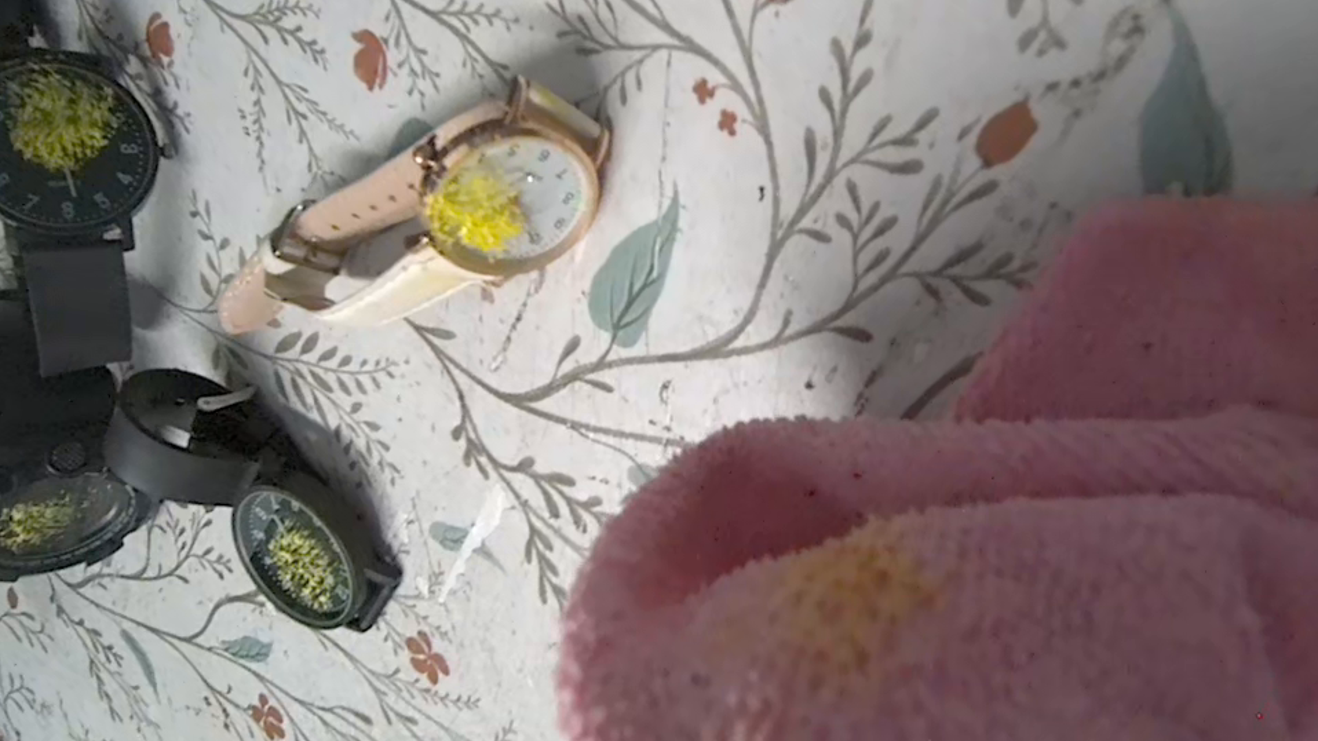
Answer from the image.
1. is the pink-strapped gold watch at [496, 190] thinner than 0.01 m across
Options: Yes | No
No
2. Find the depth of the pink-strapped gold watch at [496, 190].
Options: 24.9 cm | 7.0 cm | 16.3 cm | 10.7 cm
16.3 cm
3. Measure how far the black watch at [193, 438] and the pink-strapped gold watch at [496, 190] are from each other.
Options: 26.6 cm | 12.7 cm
12.7 cm
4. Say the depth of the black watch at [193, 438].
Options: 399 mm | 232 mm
232 mm
